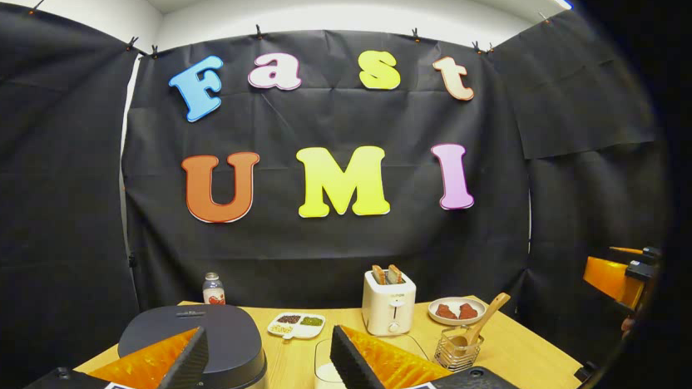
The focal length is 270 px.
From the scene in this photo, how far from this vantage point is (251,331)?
0.311 metres

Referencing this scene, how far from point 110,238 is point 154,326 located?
743mm

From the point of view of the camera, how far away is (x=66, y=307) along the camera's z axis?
0.431 m

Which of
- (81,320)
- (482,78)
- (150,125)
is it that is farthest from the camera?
(482,78)

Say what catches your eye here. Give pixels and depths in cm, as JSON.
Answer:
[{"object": "rice cooker", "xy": [215, 355], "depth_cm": 23.3}]

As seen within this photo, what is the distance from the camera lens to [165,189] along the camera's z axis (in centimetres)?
84.0

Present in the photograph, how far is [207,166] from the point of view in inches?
34.96

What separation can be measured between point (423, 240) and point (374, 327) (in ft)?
1.507

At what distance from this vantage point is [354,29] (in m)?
1.105

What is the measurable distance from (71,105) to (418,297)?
5.155 ft

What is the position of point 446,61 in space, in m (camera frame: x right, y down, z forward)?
(0.532, -0.723, 1.078)

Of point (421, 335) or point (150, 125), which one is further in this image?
point (150, 125)

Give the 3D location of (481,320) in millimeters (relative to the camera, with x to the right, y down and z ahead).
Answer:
(282, 259, 413)

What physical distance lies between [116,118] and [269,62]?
2.355 feet

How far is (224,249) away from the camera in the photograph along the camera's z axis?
2.792 feet

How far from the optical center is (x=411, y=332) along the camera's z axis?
1.958ft

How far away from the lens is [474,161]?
100.0 cm

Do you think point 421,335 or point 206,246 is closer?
point 421,335
